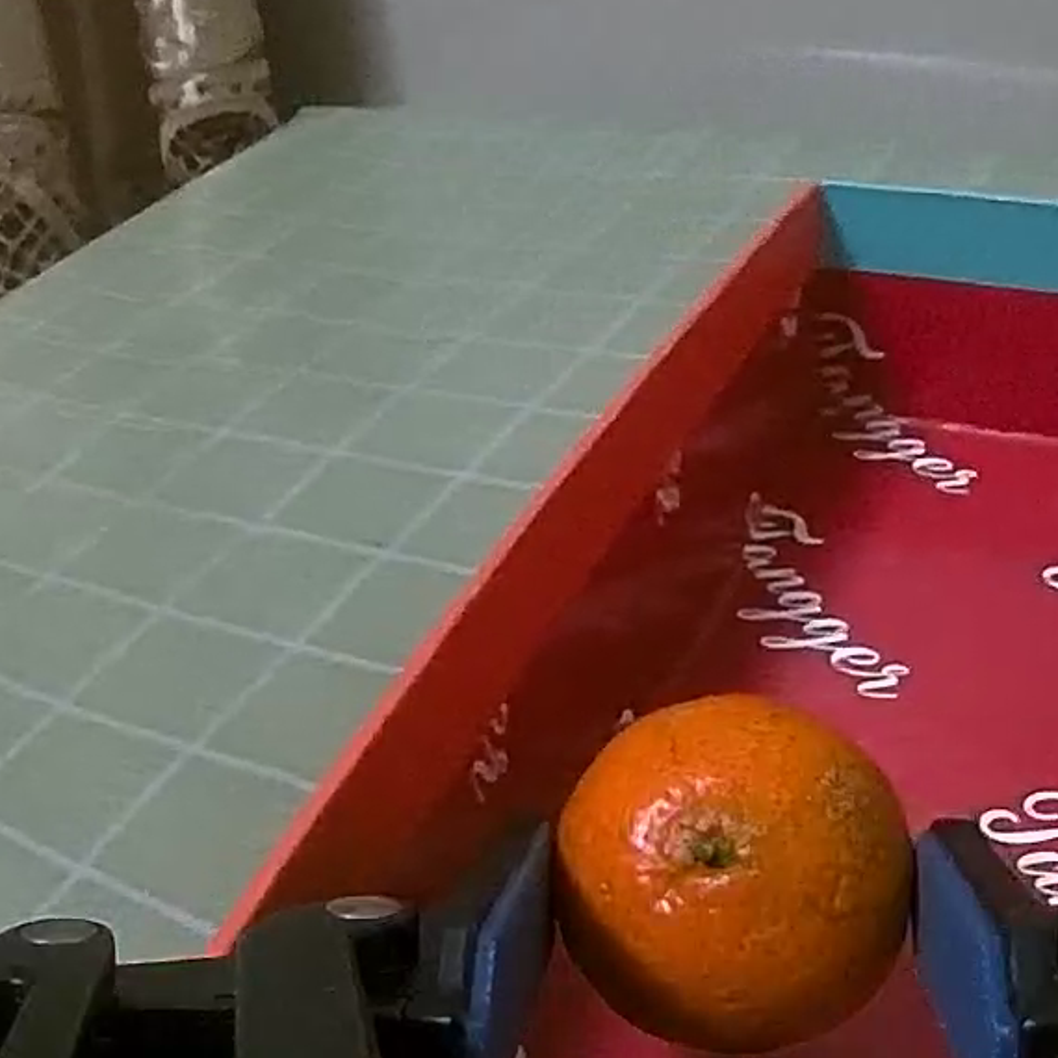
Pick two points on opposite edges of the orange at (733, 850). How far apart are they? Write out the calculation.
True span ≈ 3.6 cm
Opposite edges: (733, 696), (733, 1051)
Apparent span = 1051 - 696 = 355 px
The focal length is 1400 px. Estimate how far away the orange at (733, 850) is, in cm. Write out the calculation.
Distance from the camera = focal length · true span / apparent span = 1400 · 3.6 / 355 = 14.2 cm
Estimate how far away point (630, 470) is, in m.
0.227
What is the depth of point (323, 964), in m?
0.092
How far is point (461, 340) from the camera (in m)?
0.380
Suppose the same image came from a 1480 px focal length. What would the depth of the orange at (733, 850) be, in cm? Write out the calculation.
Distance from the camera = focal length · true span / apparent span = 1480 · 3.6 / 355 = 15.0 cm
